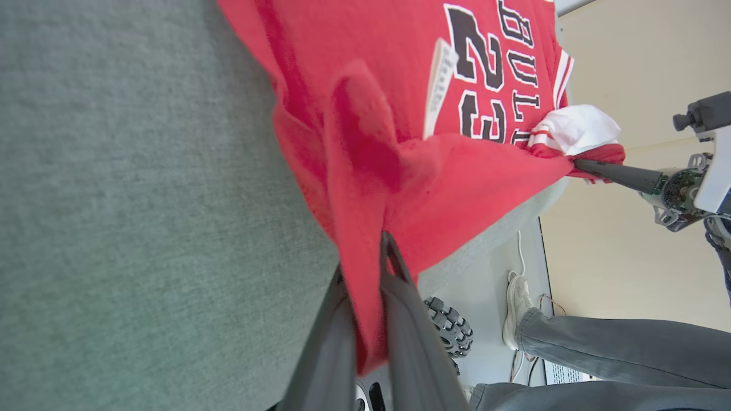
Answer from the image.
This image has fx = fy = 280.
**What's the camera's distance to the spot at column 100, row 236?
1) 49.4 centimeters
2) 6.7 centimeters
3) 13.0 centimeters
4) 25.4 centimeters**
2

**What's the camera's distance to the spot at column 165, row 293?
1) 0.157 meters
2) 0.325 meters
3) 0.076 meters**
3

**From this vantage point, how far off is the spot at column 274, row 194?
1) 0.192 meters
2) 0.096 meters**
2

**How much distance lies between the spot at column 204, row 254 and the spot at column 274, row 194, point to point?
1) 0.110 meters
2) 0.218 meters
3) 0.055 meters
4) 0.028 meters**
4

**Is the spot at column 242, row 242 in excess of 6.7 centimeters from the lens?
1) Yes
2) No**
1

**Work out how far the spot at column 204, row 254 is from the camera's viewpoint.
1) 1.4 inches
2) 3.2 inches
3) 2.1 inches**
2

